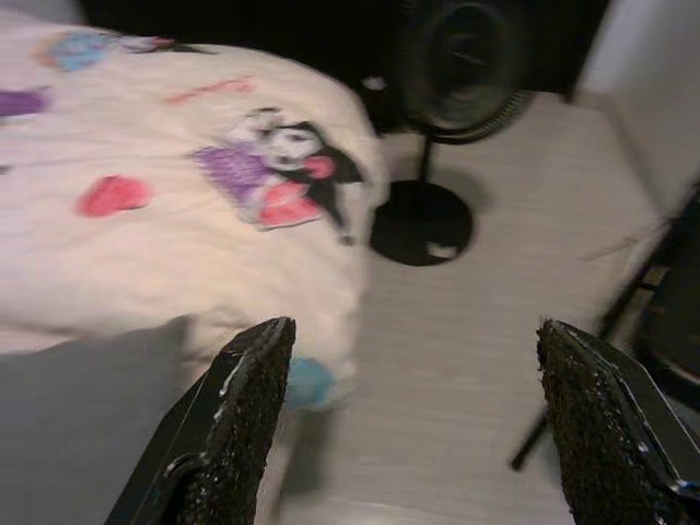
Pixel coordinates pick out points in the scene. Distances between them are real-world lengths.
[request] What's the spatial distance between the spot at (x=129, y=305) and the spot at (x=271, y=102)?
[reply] Estimated: 0.369 metres.
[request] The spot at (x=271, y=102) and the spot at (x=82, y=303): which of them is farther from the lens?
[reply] the spot at (x=271, y=102)
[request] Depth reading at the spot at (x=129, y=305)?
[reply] 0.428 metres from the camera.
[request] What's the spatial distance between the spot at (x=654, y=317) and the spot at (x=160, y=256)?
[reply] The distance is about 0.564 metres.
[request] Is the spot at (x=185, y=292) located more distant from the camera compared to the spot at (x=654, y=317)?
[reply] no
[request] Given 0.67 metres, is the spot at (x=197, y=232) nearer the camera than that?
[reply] yes
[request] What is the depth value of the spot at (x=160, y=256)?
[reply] Maybe 0.459 metres.
